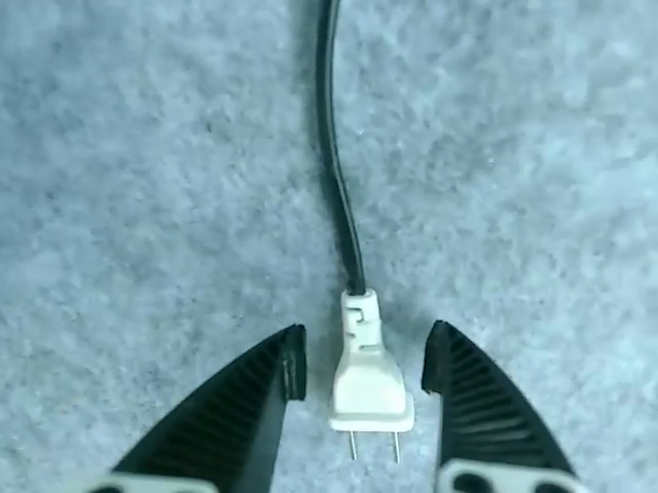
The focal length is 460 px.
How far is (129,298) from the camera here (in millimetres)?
129

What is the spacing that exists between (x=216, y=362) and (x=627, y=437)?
132 mm

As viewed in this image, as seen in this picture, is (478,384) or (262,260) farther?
(262,260)

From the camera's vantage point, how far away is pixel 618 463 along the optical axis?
0.506 feet

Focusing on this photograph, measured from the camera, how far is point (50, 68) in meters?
0.102

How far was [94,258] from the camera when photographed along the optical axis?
123mm

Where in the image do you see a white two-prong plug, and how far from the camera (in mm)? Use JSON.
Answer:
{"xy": [370, 382], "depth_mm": 124}

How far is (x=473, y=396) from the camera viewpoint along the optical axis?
3.69 inches

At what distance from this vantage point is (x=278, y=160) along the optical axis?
4.37 inches

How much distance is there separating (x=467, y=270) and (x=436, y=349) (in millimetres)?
24

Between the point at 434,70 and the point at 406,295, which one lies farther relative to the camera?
the point at 406,295

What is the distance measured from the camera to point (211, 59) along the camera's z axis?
0.101m

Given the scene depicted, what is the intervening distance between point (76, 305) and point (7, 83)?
0.193 feet

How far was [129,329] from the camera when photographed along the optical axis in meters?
0.134

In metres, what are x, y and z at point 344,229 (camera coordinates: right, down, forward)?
(0.001, -0.004, 0.116)

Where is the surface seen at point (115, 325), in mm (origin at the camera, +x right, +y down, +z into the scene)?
(-64, 22, 133)
